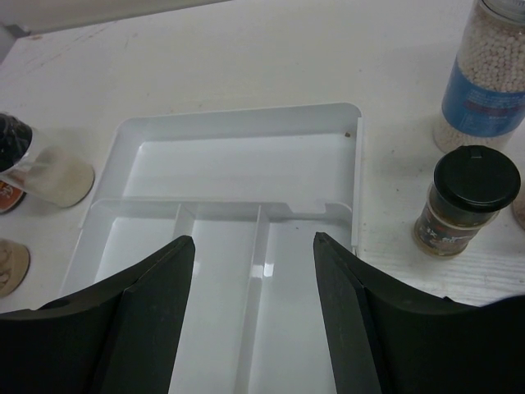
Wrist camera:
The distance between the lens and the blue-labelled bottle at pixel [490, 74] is 19.9 centimetres.
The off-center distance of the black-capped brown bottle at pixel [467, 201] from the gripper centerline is 11.3 centimetres to the right.
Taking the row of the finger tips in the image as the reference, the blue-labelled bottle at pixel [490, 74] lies above it.
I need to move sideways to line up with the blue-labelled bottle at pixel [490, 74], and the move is 14.8 centimetres to the right.
